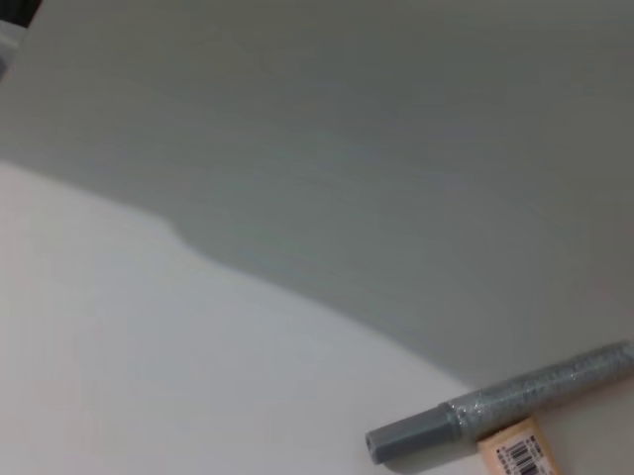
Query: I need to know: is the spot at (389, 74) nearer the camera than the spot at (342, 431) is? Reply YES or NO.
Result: NO
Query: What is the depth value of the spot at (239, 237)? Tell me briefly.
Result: About 9.5in.
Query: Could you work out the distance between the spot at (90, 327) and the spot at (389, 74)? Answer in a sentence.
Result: They're about 6.4in apart.
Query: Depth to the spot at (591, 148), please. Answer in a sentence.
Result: The camera is 10.6in from the spot at (591, 148).
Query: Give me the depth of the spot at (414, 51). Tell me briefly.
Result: 10.7in, roughly.
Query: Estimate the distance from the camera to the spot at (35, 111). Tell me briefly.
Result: 9.7in, roughly.
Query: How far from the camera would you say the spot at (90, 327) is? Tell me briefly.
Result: 8.9in or so.
